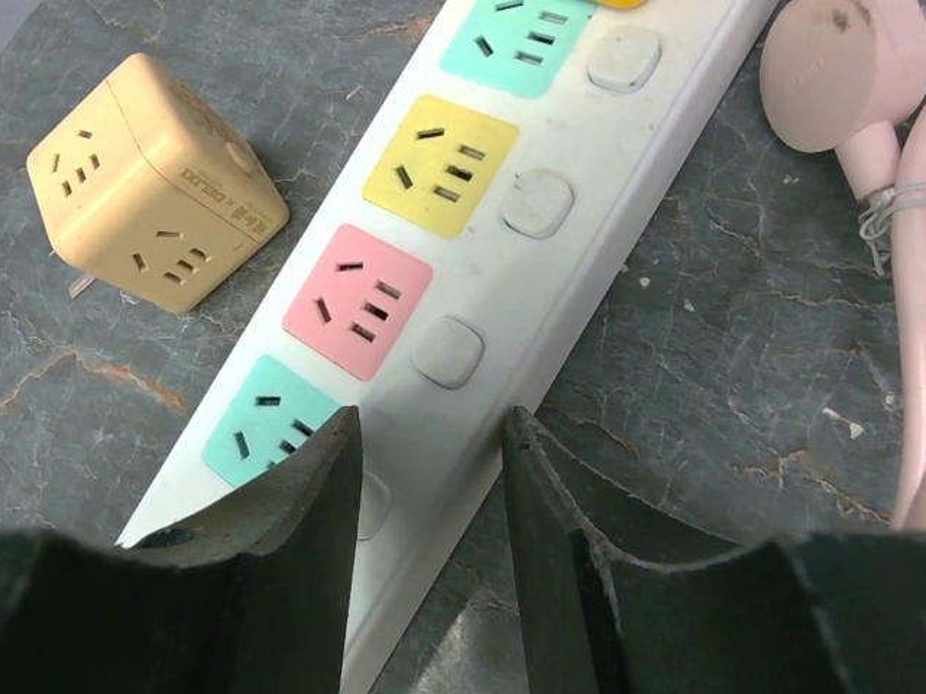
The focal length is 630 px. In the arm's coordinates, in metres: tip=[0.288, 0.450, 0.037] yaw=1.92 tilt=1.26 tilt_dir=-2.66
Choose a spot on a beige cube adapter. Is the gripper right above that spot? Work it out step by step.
Beige cube adapter: at (155, 181)
Spot straight below the gripper: (432, 419)
Error right in the image: about -0.081 m
Error up in the image: about 0.075 m
Image right, in the arm's axes = (cos(yaw), sin(yaw)) = (cos(1.92), sin(1.92)) = (-0.342, 0.940)
Image up, in the arm's axes = (-sin(yaw), cos(yaw)) = (-0.940, -0.342)
Move = error right * image right + error up * image up = -0.081 * (-0.342, 0.940) + 0.075 * (-0.940, -0.342) = (-0.043, -0.102) m
Goal = tip + move = (0.288, 0.450) + (-0.043, -0.102) = (0.245, 0.348) m
Length of the move = sqrt((-0.043)^2 + (-0.102)^2) = 0.111 m
Lined up (within 0.02 m)? 0.111 >= 0.02, so no
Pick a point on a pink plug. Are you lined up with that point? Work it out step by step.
Pink plug: at (842, 73)
Spot straight below the gripper: (432, 419)
Error right in the image: about 0.099 m
Error up in the image: about 0.069 m
Image right, in the arm's axes = (cos(yaw), sin(yaw)) = (cos(1.92), sin(1.92)) = (-0.342, 0.940)
Image up, in the arm's axes = (-sin(yaw), cos(yaw)) = (-0.940, -0.342)
Move = error right * image right + error up * image up = 0.099 * (-0.342, 0.940) + 0.069 * (-0.940, -0.342) = (-0.099, 0.069) m
Goal = tip + move = (0.288, 0.450) + (-0.099, 0.069) = (0.189, 0.519) m
Length of the move = sqrt((-0.099)^2 + 0.069^2) = 0.121 m
Lined up (within 0.02 m)? 0.121 >= 0.02, so no
